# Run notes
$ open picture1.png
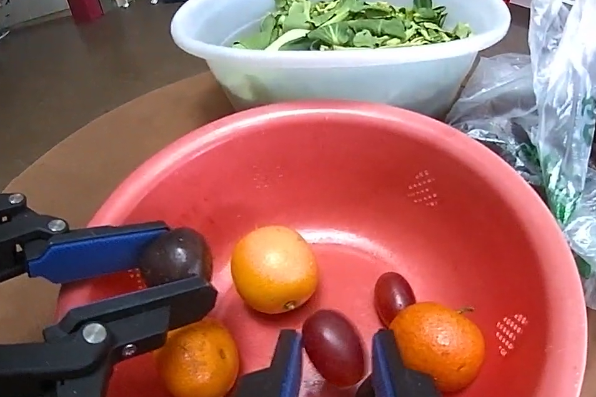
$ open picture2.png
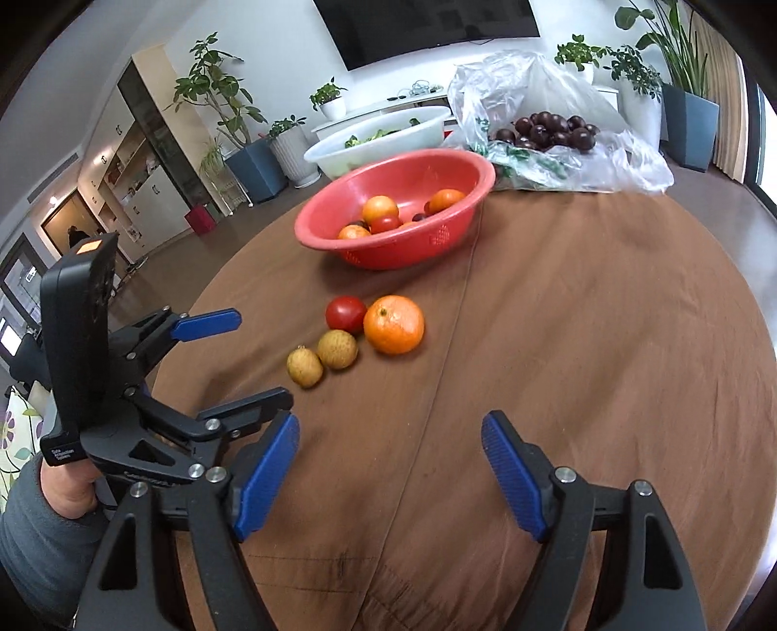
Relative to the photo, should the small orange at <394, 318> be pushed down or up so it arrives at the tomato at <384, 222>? Up.
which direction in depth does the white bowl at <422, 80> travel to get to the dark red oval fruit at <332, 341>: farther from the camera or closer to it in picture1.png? Closer.
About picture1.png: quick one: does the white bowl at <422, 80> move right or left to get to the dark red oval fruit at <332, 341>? Left.
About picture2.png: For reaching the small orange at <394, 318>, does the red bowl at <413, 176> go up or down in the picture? Down.
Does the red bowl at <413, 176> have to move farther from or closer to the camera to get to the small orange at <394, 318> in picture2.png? Closer.
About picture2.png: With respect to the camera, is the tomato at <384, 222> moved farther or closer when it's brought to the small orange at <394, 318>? Closer.
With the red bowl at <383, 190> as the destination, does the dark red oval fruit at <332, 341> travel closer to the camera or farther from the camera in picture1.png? Farther.
